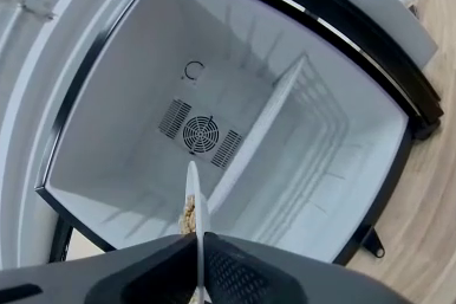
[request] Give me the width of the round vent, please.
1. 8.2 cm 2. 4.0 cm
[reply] 1
